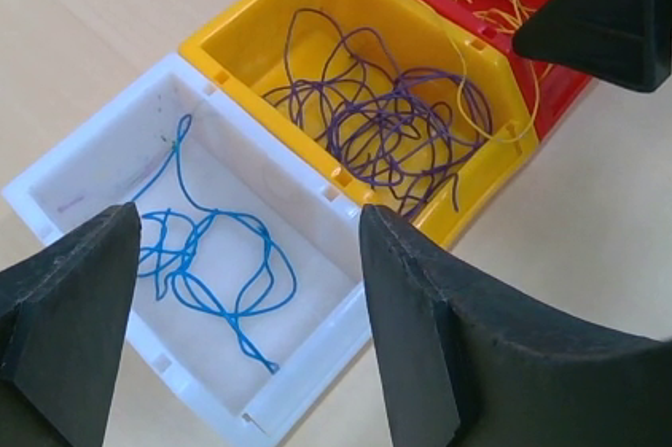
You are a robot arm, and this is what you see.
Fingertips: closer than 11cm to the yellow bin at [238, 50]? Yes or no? No.
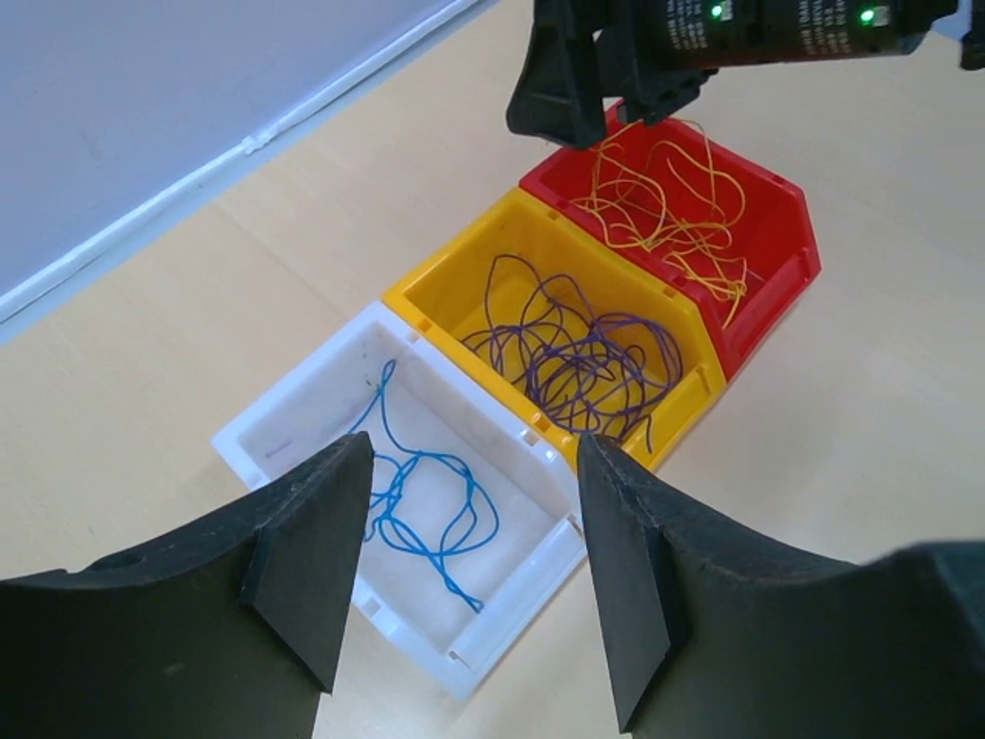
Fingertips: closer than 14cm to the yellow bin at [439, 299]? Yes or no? No.
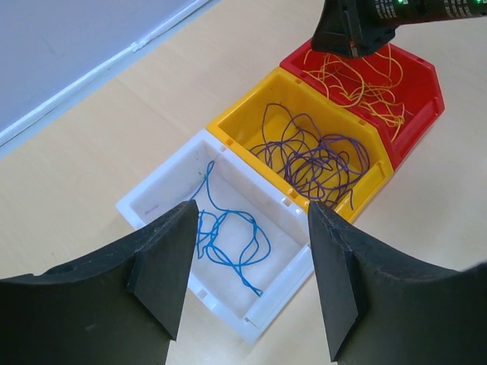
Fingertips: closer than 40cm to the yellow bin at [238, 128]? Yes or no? Yes.
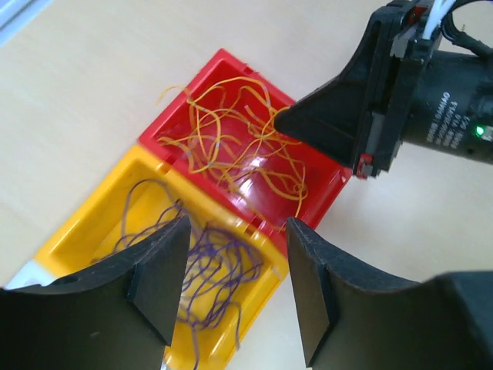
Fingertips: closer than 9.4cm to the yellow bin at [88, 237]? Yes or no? No.
